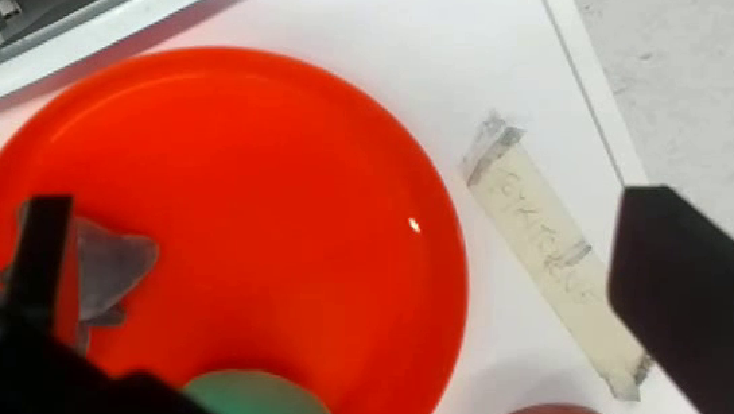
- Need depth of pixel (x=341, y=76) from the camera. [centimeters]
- 35.5 centimeters
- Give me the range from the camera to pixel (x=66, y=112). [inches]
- 13.0 inches
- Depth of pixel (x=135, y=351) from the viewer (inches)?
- 14.3 inches
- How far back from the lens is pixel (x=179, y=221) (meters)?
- 0.353 meters
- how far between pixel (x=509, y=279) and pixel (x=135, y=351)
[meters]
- 0.144 meters
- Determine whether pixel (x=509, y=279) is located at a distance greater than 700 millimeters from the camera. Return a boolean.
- False
